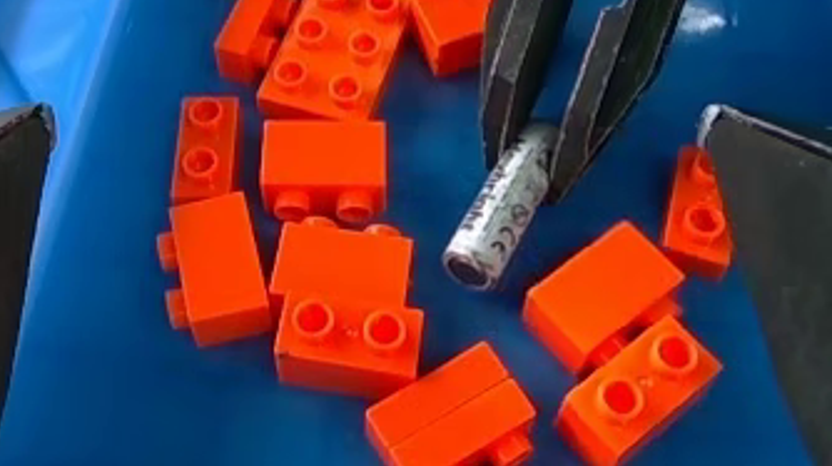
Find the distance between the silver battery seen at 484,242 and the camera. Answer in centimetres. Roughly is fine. 21 centimetres, roughly.
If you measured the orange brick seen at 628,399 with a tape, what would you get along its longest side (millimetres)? About 32 millimetres, I think.
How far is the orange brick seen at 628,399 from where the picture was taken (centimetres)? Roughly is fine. It's about 19 centimetres away.
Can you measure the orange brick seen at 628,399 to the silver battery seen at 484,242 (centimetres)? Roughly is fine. About 4 centimetres, straight-line.
